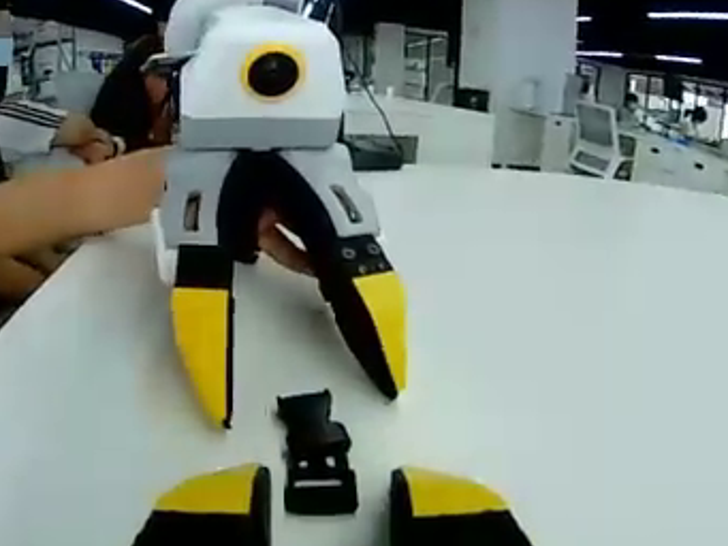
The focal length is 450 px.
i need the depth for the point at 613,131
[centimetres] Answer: 274.5
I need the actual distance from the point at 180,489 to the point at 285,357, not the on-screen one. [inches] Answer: 4.0
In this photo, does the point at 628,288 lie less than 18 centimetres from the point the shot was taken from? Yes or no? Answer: no
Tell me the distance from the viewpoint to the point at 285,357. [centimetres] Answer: 19.1
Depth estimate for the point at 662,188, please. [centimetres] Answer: 66.8
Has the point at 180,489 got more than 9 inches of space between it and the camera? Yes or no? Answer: no
